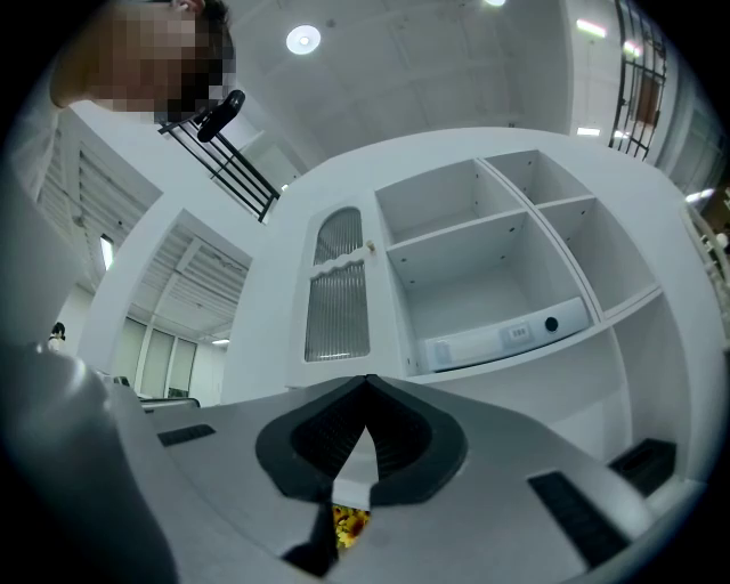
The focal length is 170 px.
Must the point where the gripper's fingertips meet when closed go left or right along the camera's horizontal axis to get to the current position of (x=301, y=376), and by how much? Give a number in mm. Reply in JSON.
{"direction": "left", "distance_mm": 145}

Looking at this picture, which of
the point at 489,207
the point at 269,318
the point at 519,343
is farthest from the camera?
the point at 269,318

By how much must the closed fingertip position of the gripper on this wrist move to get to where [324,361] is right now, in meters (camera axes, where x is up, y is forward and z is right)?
(-0.099, 0.257, -0.085)

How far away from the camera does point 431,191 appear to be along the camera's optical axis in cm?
59.9

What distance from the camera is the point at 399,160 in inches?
44.72

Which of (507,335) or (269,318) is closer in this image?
(507,335)

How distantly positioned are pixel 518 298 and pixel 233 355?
5.193ft

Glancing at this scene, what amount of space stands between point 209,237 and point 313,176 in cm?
134.5

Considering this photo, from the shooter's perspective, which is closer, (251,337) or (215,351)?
(251,337)

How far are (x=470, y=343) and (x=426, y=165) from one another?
1.195 metres

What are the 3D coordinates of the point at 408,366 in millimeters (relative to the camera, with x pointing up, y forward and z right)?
(-155, 340, 90)

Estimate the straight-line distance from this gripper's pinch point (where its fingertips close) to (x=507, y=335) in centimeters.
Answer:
28.6

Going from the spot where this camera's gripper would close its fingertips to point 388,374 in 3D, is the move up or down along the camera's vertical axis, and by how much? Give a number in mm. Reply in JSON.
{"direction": "down", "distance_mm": 96}

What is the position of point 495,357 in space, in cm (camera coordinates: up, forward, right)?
(-11.0, 24.2, 22.0)

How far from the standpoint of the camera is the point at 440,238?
41.2 cm

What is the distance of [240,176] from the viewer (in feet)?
5.331

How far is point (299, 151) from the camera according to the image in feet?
9.006

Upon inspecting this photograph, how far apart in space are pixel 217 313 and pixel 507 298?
14.096 ft

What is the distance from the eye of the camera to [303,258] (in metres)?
0.570

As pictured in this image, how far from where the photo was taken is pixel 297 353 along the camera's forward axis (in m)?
0.408

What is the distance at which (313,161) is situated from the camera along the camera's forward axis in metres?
3.191

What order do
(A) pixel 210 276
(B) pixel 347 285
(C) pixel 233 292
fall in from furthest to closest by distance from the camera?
(C) pixel 233 292 > (A) pixel 210 276 > (B) pixel 347 285

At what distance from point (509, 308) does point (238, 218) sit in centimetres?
206.4

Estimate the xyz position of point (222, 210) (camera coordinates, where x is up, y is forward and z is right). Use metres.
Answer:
(0.754, 1.218, -1.304)

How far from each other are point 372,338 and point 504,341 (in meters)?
0.245

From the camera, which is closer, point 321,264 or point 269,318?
point 321,264

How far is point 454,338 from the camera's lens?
28.5cm
